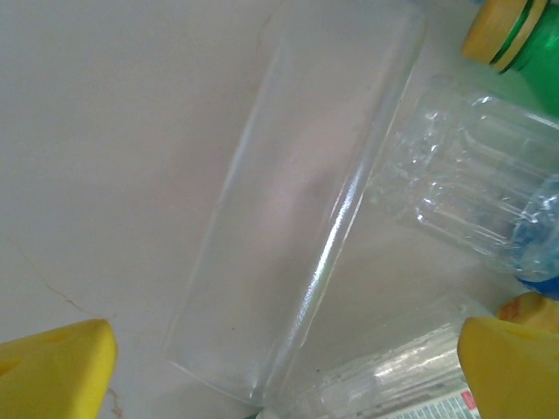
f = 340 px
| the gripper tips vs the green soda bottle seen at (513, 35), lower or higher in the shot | lower |
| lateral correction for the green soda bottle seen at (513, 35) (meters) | 0.091 right |
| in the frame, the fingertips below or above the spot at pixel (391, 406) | above |
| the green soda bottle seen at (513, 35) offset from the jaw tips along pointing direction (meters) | 0.084 |
